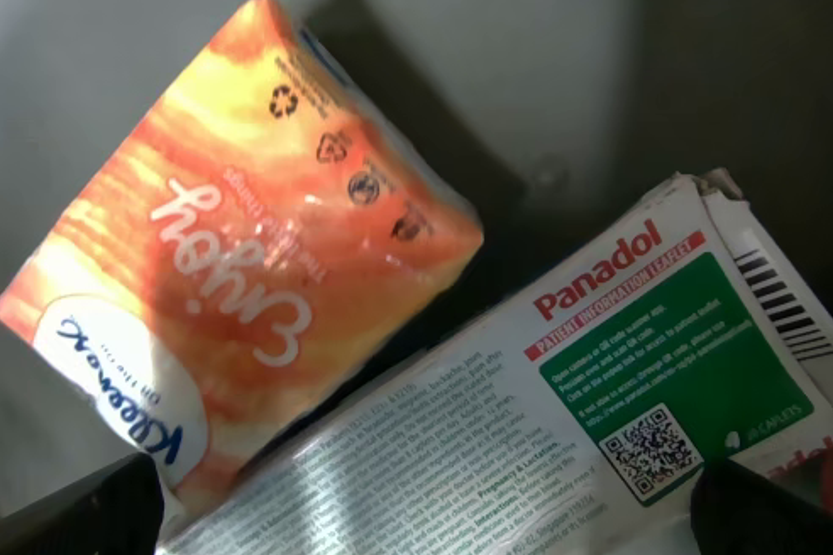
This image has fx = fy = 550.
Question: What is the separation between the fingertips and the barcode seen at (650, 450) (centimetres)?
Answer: 3.9

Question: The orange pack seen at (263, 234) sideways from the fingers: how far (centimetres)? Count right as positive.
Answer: -2.5

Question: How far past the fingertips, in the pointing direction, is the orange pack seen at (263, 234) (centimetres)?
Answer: 0.8

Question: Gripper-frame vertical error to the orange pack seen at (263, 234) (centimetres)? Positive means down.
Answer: -4.4

